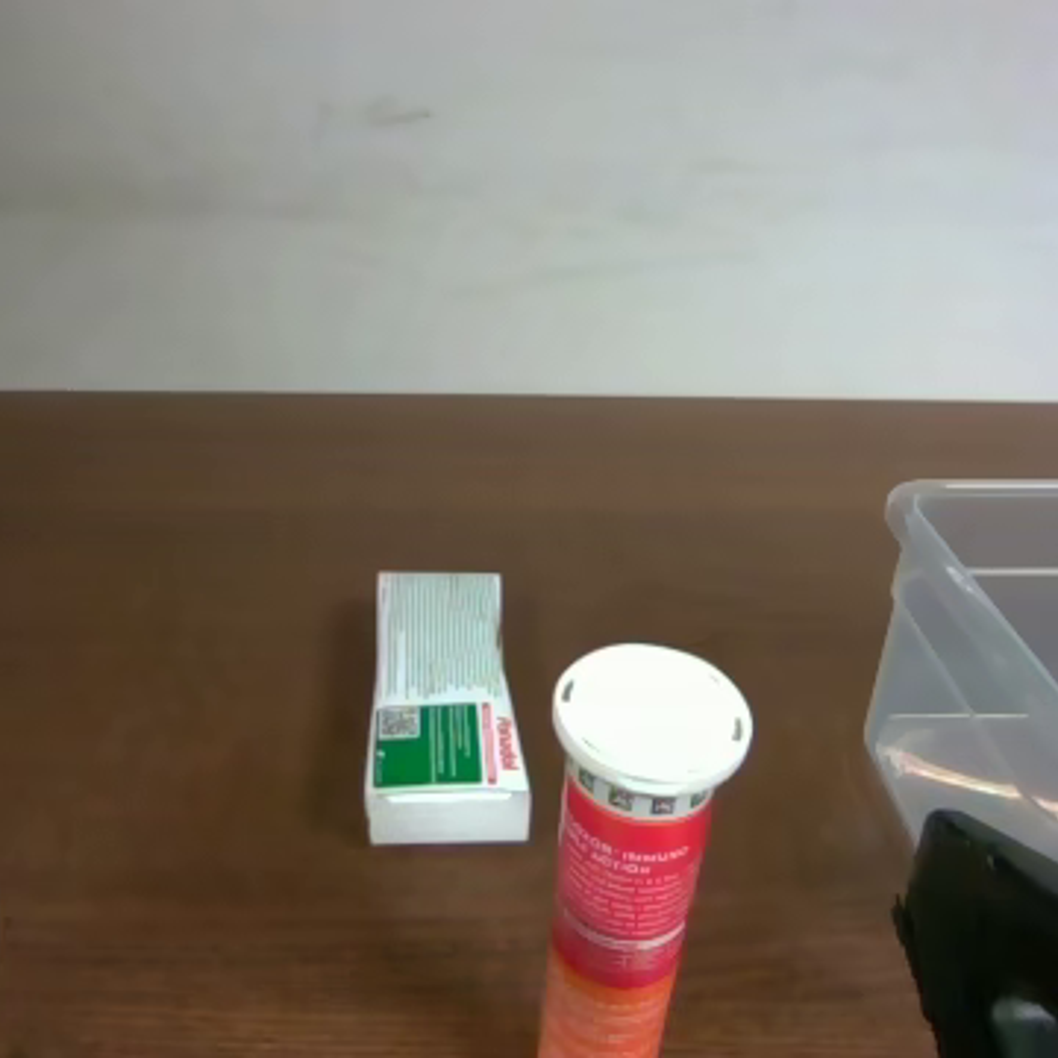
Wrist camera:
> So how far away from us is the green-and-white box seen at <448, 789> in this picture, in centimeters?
29.4
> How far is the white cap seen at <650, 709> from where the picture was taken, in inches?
6.4
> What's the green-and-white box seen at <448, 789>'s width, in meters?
0.045
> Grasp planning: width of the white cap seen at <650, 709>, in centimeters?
3.3
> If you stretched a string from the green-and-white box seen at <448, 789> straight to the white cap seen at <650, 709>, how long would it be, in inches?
5.7
